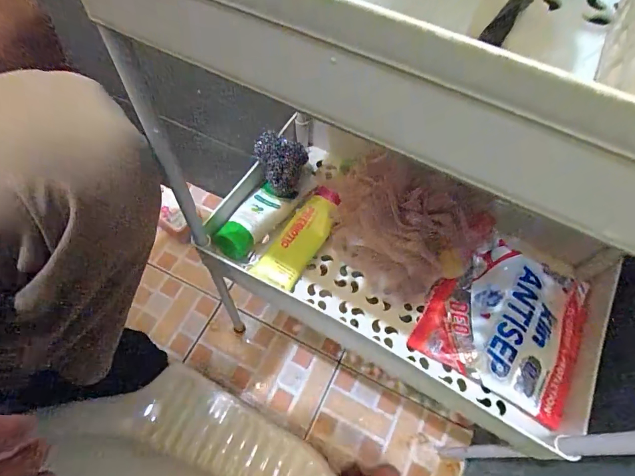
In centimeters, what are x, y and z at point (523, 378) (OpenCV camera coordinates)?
(17.1, 11.7, 34.0)

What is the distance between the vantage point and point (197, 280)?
0.647 metres

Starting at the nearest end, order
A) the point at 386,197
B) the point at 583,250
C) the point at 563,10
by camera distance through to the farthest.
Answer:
1. the point at 563,10
2. the point at 386,197
3. the point at 583,250

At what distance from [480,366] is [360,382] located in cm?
26.3

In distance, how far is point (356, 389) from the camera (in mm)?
575

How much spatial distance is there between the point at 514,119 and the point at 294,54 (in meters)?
0.072

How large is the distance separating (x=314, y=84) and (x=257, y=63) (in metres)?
0.025

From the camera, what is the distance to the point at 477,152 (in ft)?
0.414

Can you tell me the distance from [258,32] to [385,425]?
54.1 cm

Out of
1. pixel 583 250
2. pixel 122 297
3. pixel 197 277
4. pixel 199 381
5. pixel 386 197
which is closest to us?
pixel 122 297

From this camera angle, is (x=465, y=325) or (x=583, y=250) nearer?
(x=465, y=325)

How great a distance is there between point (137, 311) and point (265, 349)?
20.8 centimetres

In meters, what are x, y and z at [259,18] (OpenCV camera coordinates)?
(-0.019, -0.071, 0.130)

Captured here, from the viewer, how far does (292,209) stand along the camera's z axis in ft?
1.378

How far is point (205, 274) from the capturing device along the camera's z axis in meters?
0.655

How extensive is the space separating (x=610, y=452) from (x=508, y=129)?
251mm

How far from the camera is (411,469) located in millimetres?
531

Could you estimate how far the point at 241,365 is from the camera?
581 millimetres

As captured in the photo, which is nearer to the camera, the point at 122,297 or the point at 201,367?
the point at 122,297

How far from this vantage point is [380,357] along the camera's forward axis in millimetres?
341

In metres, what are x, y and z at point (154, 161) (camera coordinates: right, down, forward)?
(-0.113, -0.053, 0.272)

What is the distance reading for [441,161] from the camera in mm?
135

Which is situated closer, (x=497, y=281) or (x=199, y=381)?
(x=497, y=281)
